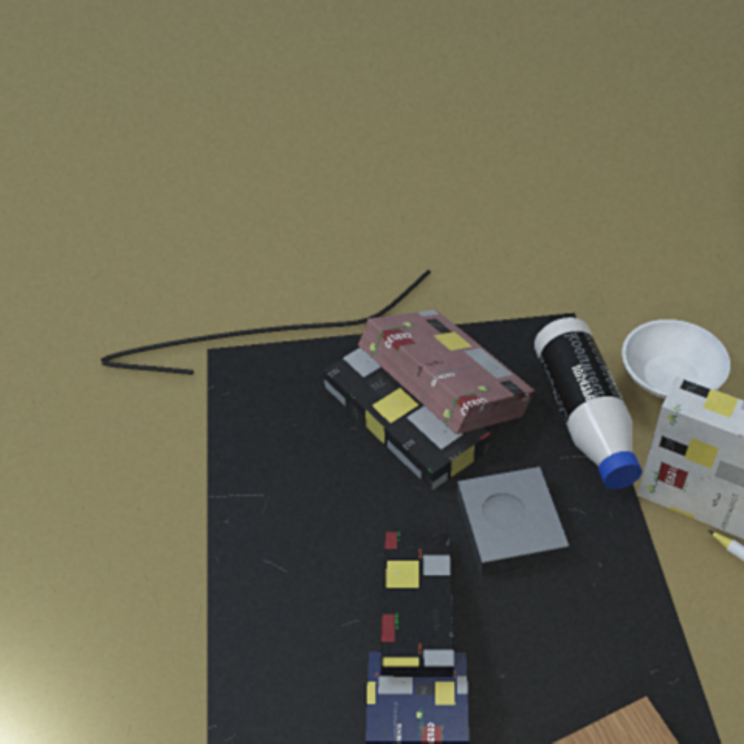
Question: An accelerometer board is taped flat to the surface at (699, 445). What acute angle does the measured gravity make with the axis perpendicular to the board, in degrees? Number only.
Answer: 90

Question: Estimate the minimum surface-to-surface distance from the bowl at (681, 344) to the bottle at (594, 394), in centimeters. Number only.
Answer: 1.7

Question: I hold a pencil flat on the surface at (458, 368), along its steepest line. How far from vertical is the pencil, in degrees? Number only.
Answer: 64

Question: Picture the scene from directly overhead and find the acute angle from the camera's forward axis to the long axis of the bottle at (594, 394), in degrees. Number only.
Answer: 9

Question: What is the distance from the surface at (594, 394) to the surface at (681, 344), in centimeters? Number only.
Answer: 13.3

